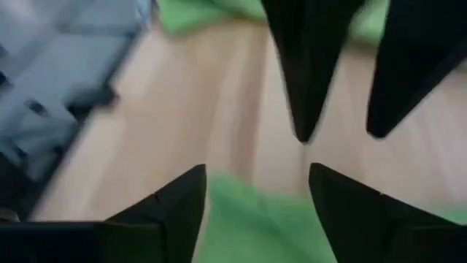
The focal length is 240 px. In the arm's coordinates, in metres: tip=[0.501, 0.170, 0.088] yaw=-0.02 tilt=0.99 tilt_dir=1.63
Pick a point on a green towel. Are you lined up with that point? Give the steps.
Green towel: at (265, 229)
Going straight down, the gripper lands at: (262, 226)
Gap right in the picture ≈ 0.002 m
Gap up in the picture ≈ -0.003 m
Picture right, in the arm's axes = (cos(yaw), sin(yaw)) = (cos(-0.02), sin(-0.02)) = (1.000, -0.020)
Picture up, in the arm's axes = (-sin(yaw), cos(yaw)) = (0.020, 1.000)
Move = gap right × picture right + gap up × picture up = 0.002 × (1.000, -0.020) + (-0.003) × (0.020, 1.000) = (0.002, -0.003) m
Goal = tip + move = (0.501, 0.170) + (0.002, -0.003) = (0.503, 0.167) m
Length of the move = √(0.002² + (-0.003)²) = 0.004 m
Lined up (within 0.02 m)? 0.004 < 0.02, so yes
